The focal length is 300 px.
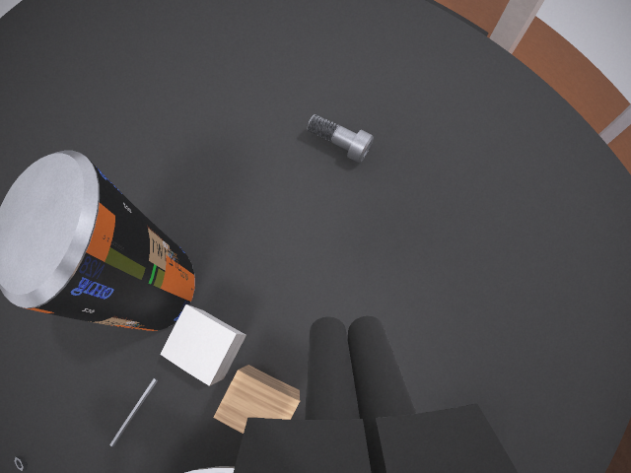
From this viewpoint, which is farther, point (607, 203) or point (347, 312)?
point (607, 203)

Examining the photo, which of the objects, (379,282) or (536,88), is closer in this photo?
(379,282)

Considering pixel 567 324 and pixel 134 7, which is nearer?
pixel 567 324

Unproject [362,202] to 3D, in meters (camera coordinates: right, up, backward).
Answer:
(0.035, 0.026, -0.221)

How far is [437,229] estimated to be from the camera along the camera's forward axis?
21.8cm

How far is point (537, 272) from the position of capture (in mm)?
211

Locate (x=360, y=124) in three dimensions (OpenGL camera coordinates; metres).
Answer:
(0.040, 0.099, -0.248)

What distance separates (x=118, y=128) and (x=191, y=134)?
0.087 meters

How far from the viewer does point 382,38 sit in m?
0.303

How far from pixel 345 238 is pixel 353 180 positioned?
4.9cm

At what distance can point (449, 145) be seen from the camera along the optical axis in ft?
0.815

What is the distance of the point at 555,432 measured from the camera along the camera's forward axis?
0.161 meters

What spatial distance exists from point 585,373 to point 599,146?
1.098 feet

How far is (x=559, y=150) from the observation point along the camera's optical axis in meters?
0.267

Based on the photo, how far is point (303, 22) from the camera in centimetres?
30.6

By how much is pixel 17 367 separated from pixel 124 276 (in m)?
0.218

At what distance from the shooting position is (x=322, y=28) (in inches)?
11.93
